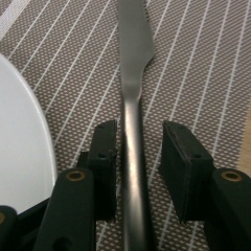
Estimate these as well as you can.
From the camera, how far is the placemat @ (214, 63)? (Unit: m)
It's 0.136 m away.
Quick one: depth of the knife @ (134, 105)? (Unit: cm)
Estimated at 12.2 cm.
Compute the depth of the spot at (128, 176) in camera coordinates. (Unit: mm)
Looks like 94 mm.
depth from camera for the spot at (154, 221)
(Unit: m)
The spot at (154, 221) sits about 0.104 m away.
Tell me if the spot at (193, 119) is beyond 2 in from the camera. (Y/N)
Y.
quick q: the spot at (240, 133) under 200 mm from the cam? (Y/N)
Y.
